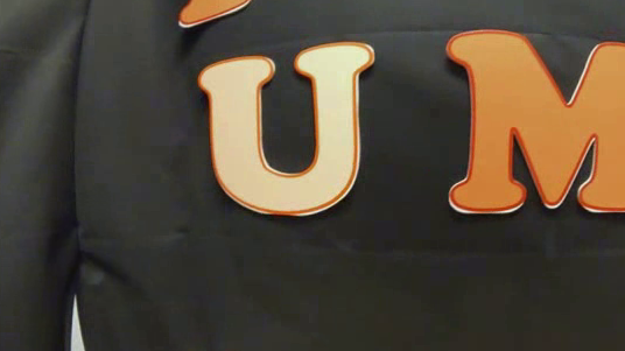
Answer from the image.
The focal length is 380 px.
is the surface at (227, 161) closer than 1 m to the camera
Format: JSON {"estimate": true}
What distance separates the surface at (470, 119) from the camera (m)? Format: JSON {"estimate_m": 0.556}
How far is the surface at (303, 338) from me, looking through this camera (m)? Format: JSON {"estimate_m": 0.665}
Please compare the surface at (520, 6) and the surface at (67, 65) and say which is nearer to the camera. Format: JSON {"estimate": "surface at (520, 6)"}
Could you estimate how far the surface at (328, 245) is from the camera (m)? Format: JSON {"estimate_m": 0.640}
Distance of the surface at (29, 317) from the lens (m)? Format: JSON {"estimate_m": 0.557}
